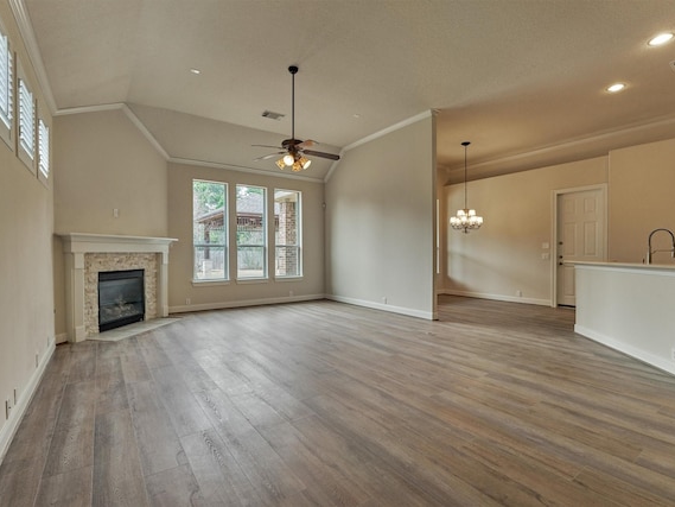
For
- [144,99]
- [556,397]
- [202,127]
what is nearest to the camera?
[556,397]

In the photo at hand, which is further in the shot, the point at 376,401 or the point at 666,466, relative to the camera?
the point at 376,401

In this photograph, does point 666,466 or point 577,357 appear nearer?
point 666,466

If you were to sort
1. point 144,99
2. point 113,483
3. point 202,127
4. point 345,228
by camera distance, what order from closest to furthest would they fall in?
point 113,483 → point 144,99 → point 202,127 → point 345,228

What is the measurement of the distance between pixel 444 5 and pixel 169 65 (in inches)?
130

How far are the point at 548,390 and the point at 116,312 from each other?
19.6 feet

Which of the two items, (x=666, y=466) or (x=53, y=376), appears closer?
(x=666, y=466)

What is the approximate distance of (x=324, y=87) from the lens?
487 cm

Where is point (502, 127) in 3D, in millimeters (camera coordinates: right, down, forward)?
(3159, -2417, 6572)

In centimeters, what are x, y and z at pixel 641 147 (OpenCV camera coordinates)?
(534, -186, 611)

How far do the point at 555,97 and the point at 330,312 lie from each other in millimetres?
5176

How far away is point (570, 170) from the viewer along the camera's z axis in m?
7.11

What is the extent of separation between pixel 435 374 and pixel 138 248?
507 cm

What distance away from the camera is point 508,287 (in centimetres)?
813

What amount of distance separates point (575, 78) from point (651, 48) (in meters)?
0.78

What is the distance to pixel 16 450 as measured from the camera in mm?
2039

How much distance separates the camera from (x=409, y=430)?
7.57 ft

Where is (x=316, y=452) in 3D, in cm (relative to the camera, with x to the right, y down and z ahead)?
(-13, 121, 204)

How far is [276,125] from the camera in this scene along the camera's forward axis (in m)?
6.38

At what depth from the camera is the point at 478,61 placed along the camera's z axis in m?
4.25

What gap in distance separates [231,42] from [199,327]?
13.4ft

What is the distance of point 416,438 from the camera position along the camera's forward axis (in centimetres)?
221

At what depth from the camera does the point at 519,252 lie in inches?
312
